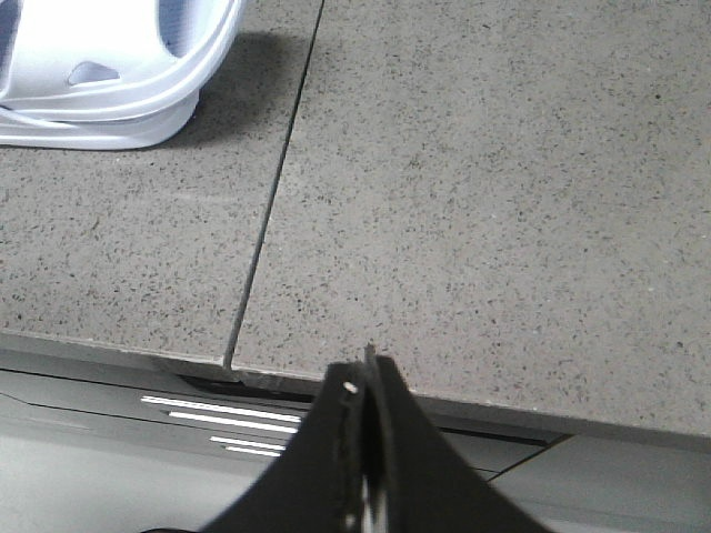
Compute the depth of the spot at (x=469, y=53) in camera coordinates. I need it in mm.
About 386 mm
How far does the spot at (x=317, y=234) sit from the spot at (x=36, y=69)? I need it in mm.
About 179 mm
Depth estimate for the spot at (x=341, y=495), please. I need it in mm.
About 68 mm
Along the viewing direction, how far away is the spot at (x=37, y=150)? I need it in mm.
About 363 mm
